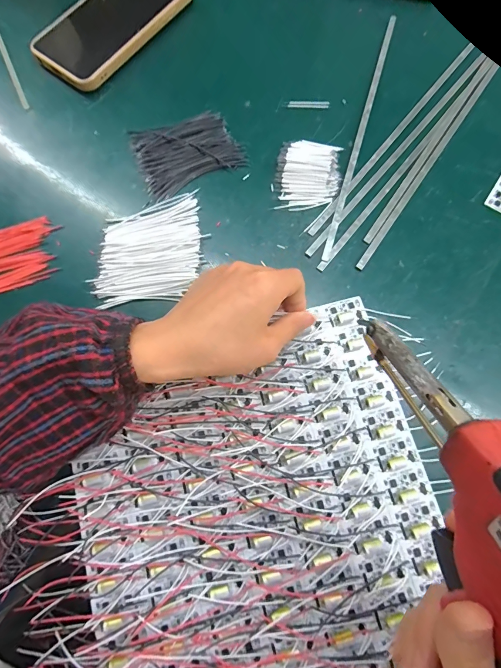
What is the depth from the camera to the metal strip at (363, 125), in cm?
33.2
